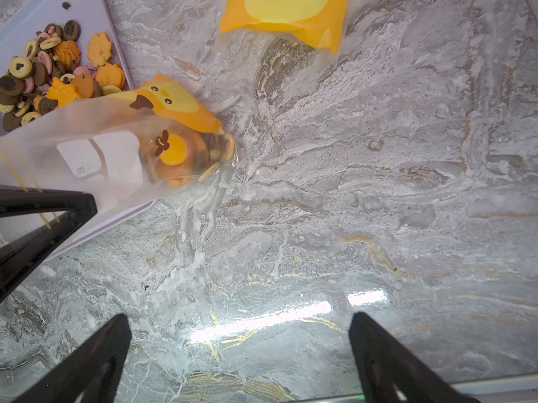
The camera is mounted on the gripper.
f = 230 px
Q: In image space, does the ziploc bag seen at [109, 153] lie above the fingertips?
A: yes
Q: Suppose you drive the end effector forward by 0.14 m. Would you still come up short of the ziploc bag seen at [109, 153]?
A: no
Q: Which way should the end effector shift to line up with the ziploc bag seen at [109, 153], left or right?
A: left
